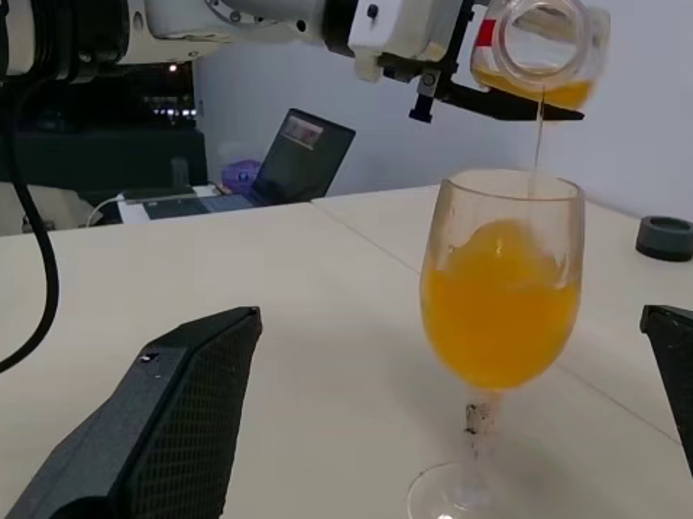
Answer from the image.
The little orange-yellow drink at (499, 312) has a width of 63 mm.
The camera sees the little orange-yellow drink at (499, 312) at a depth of 219 mm.
